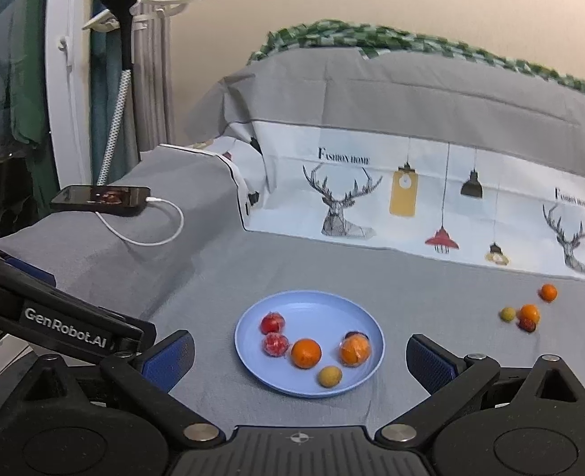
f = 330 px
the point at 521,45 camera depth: 68.8 centimeters
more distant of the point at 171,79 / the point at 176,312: The point at 171,79
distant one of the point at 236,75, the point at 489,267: The point at 236,75
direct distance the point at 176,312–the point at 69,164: 92.1 centimeters
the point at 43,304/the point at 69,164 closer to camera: The point at 43,304
